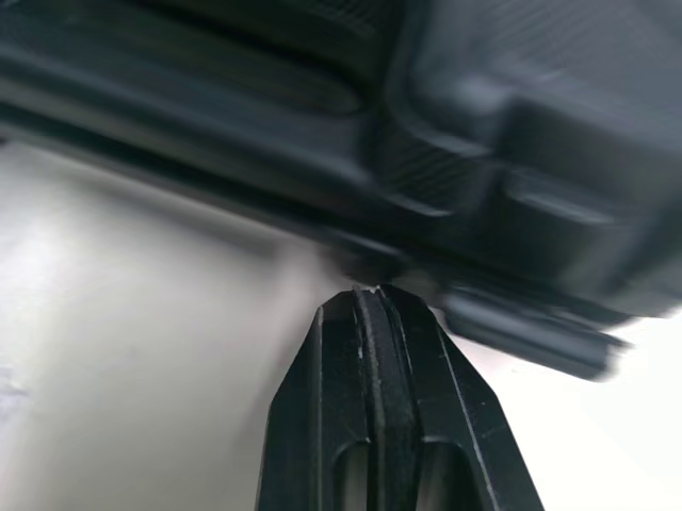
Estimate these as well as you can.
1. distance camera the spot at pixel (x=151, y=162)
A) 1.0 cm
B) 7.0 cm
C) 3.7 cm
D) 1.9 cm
B
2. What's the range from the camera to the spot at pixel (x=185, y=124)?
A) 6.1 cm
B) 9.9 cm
A
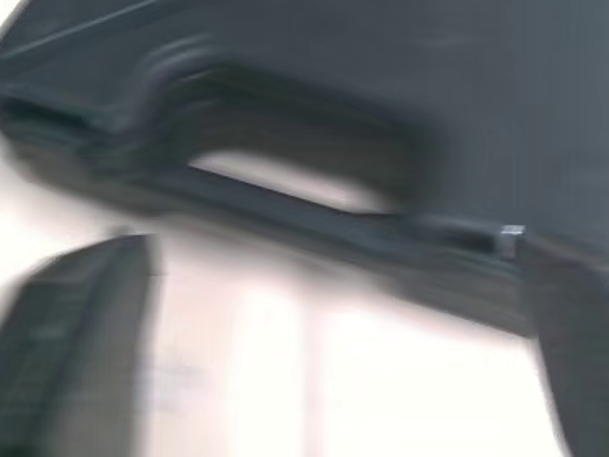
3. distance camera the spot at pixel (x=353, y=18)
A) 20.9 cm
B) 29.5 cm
A
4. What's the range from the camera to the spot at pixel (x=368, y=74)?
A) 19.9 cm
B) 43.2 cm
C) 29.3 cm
A
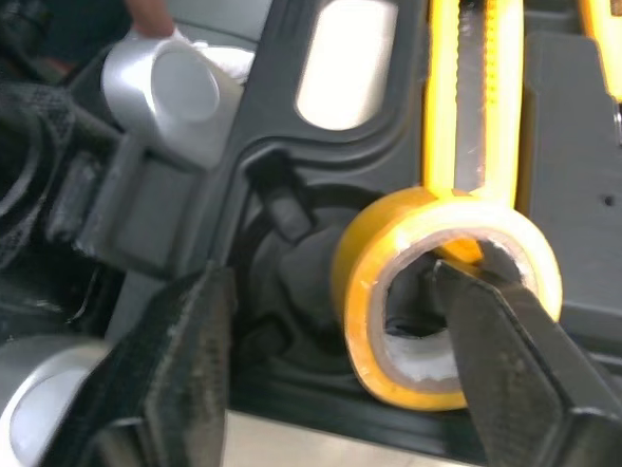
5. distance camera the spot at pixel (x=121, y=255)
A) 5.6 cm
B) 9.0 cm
B
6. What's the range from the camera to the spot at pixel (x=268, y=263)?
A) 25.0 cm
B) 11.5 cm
B
